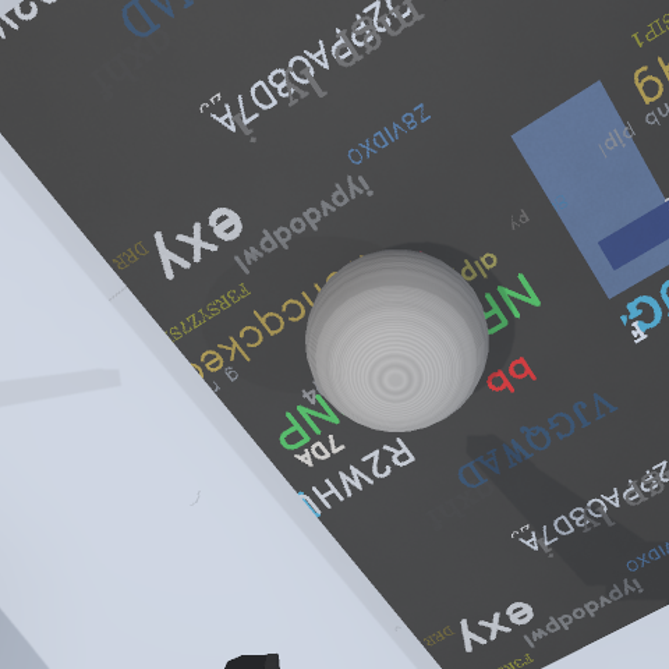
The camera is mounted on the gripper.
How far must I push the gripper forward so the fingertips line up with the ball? 78mm
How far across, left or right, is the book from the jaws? 28mm right
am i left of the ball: no
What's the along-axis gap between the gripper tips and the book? 119mm
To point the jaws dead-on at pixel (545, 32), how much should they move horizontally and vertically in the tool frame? 17mm right / 74mm up
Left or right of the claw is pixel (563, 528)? right
